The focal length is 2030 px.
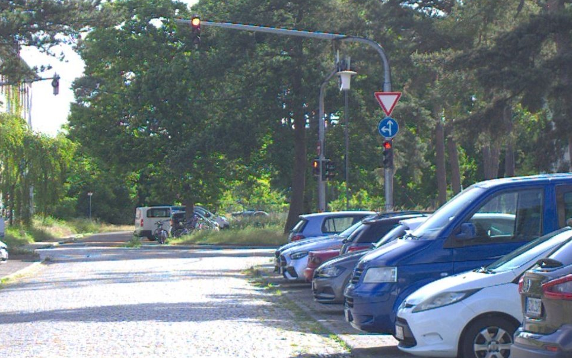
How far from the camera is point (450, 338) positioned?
1989 centimetres

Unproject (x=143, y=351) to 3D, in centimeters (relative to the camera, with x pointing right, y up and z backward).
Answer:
(-153, -185, -2185)

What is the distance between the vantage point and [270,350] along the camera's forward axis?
896 inches

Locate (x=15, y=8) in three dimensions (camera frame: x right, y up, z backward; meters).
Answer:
(-8.71, 5.46, -65.26)

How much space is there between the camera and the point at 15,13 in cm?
6102

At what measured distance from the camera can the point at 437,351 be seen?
19.9 m

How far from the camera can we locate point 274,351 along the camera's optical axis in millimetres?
22459

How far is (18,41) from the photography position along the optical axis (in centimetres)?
6363

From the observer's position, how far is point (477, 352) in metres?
20.0

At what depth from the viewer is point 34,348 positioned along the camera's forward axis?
22524 millimetres

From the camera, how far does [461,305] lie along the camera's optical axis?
65.6 ft

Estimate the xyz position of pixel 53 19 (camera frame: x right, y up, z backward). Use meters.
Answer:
(-7.34, 4.98, -63.96)
